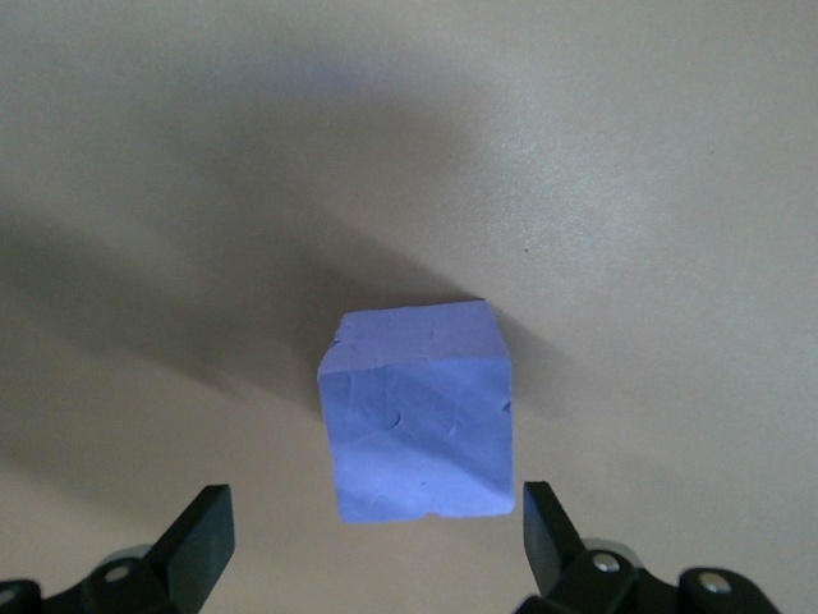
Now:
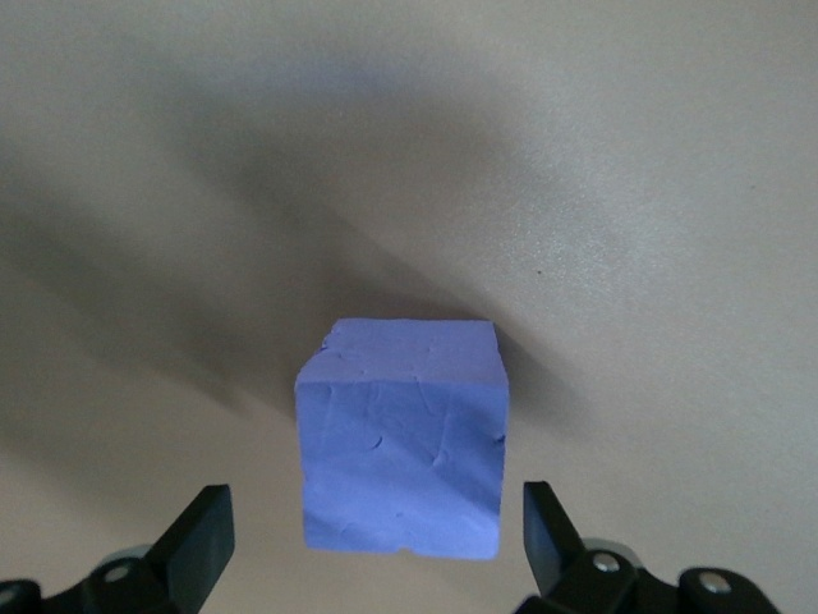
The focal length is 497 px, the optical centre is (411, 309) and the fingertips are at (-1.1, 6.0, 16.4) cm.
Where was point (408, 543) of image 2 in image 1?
[433, 507]
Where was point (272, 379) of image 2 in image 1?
[281, 372]
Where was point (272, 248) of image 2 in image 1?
[274, 252]
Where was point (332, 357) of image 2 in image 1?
[347, 348]
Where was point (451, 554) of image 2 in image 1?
[474, 513]
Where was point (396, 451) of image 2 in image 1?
[415, 426]
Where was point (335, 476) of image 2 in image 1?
[362, 454]
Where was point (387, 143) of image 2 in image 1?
[374, 144]
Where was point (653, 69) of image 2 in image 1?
[612, 53]
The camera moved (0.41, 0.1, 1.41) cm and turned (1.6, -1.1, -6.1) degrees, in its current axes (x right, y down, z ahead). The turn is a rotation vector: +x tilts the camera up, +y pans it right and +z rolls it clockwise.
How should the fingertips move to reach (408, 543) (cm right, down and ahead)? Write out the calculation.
Match in image 1: (433, 507)
Lens distortion: small
Without the rotation = (433, 507) rotated by (-1.6, 1.1, 6.1) degrees = (421, 525)
Parallax in y = 525 − 543 = -18 px
Pixels from centre = 525 − 309 = 216 px
Depth = (focal length × move down − pixels from centre × move ahead) / parallax = (497 × 0.1 − 216 × 1.41) / (-18) = (49.7 − 304.56) / (-18) = -254.86 / (-18) = 14.2 cm
Right of the camera = (x − centre x) × depth / focal length = (408 − 411) × 14.2 / 497 = -0.1 cm
Down from the camera = (y − centre y) × depth / focal length = (543 − 309) × 14.2 / 497 = 6.7 cm
Offset = (right, down, depth) − fingertips = (-0.1, 6.7, 14.2) − (-1.1, 6.0, 16.4) = (1.0, 0.7, -2.2) cm
If I closed now, would that point be between the fingertips? yes
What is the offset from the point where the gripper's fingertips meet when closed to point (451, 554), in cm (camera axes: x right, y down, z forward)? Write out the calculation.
Match in image 1: (474, 513)
Lens distortion: small
Without the rotation = (474, 513) rotated by (-1.6, 1.1, 6.1) degrees = (461, 536)
Parallax in y = 536 − 554 = -18 px
Pixels from centre = 536 − 309 = 227 px
Depth = (focal length × move down − pixels from centre × move ahead) / parallax = (497 × 0.1 − 227 × 1.41) / (-18) = (49.7 − 320.07) / (-18) = -270.37 / (-18) = 15.0 cm
Right of the camera = (x − centre x) × depth / focal length = (451 − 411) × 15.0 / 497 = 1.2 cm
Down from the camera = (y − centre y) × depth / focal length = (554 − 309) × 15.0 / 497 = 7.4 cm
Offset = (right, down, depth) − fingertips = (1.2, 7.4, 15.0) − (-1.1, 6.0, 16.4) = (2.3, 1.4, -1.4) cm
If I closed now, would that point be between the fingertips? maybe
